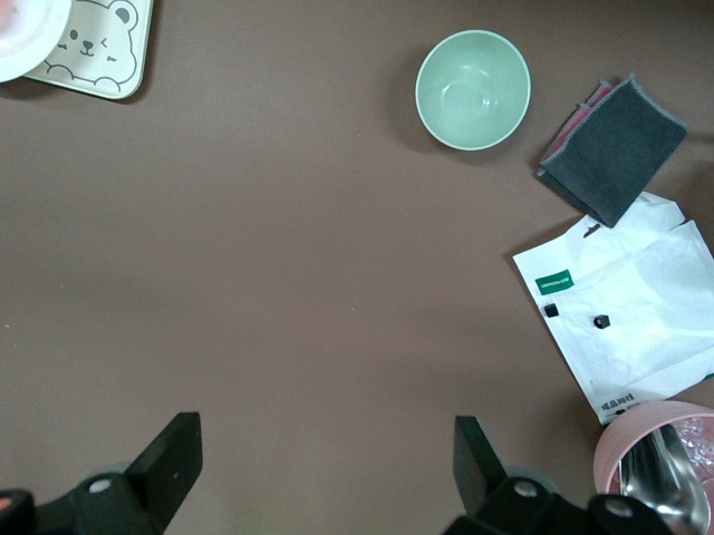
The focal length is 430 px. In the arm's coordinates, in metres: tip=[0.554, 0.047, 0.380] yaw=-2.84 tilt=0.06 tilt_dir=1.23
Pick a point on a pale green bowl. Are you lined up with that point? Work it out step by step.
Pale green bowl: at (474, 78)
Going straight down, the gripper lands at: (358, 268)
Gap right in the picture ≈ 0.135 m
Gap up in the picture ≈ 0.219 m
Picture right, in the arm's axes = (cos(yaw), sin(yaw)) = (cos(-2.84), sin(-2.84)) = (-0.955, -0.297)
Picture up, in the arm's axes = (-sin(yaw), cos(yaw)) = (0.297, -0.955)
Move = gap right × picture right + gap up × picture up = 0.135 × (-0.955, -0.297) + 0.219 × (0.297, -0.955) = (-0.064, -0.249) m
New position = tip + move = (0.554, 0.047) + (-0.064, -0.249) = (0.490, -0.202) m
Distance to move = √((-0.064)² + (-0.249)²) = 0.257 m
Lined up (within 0.02 m)? 0.257 ≥ 0.02, so no
